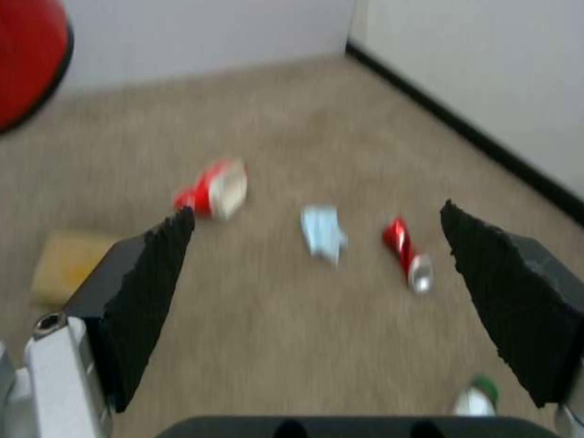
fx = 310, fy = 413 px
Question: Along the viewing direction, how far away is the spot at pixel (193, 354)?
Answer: 46.7cm

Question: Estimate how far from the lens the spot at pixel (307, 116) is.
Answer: 95.8cm

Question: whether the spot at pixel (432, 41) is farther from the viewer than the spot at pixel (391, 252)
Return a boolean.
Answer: true

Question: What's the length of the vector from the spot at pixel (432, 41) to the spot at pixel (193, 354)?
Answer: 110.6cm

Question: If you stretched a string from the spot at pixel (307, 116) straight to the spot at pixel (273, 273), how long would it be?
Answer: 50.2cm

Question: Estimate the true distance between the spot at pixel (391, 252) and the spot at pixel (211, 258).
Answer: 38.1cm

